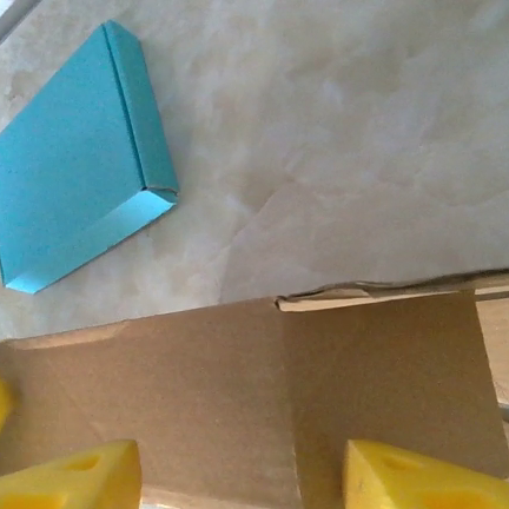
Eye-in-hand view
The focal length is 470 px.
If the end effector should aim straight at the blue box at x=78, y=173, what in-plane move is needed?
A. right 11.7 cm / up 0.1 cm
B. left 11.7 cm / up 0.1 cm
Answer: B
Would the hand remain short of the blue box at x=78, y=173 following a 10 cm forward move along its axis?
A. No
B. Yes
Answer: B
